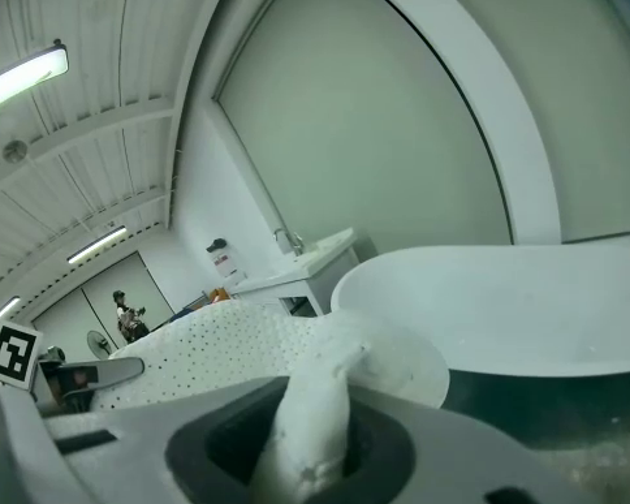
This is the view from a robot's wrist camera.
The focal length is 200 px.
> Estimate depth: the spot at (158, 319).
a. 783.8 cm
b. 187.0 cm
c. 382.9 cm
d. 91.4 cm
c.
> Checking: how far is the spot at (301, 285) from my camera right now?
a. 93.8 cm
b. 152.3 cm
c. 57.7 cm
a.
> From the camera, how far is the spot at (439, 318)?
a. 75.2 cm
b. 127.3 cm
a.
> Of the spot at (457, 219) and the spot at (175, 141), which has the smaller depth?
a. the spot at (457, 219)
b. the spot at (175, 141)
a.
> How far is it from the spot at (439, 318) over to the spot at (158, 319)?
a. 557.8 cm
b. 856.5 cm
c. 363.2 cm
a.
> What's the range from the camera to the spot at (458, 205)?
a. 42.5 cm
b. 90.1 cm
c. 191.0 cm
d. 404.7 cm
b.
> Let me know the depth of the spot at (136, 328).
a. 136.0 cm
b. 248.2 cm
b.
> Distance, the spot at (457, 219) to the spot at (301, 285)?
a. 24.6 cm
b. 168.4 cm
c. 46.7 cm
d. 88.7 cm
d.
